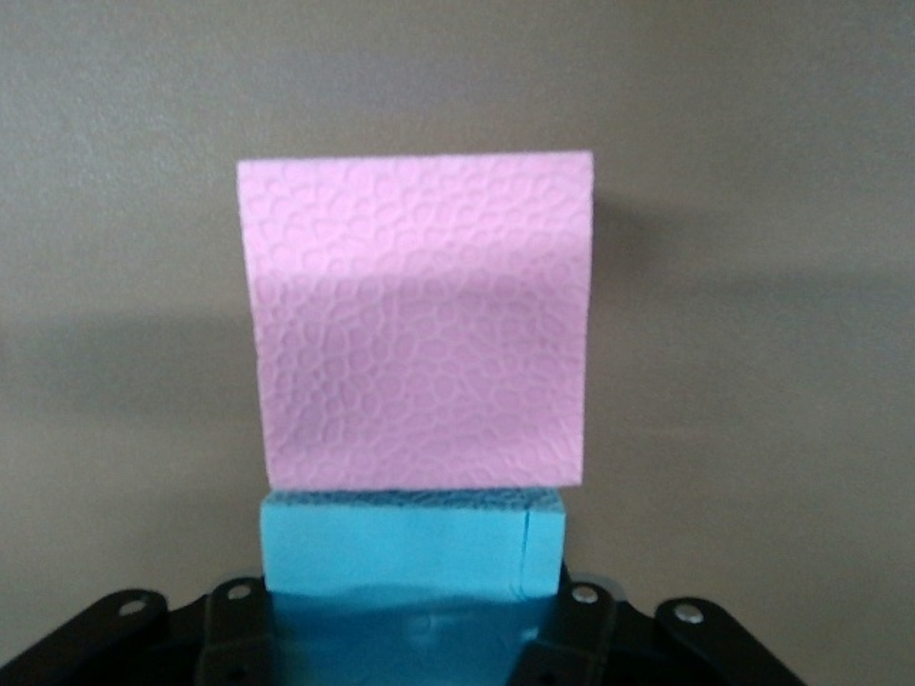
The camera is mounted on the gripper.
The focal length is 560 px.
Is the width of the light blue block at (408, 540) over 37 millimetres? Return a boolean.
False
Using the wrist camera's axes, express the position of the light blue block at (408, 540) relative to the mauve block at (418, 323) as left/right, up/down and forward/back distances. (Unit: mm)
Left by 3 millimetres, down by 41 millimetres and forward by 10 millimetres.
